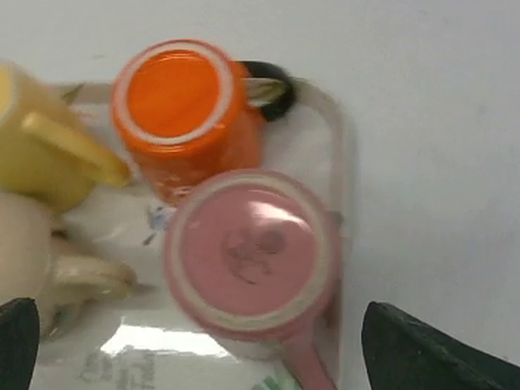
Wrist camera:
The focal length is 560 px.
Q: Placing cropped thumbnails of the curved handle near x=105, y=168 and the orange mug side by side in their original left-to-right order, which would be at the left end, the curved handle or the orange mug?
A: the curved handle
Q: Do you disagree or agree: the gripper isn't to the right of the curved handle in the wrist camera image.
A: disagree
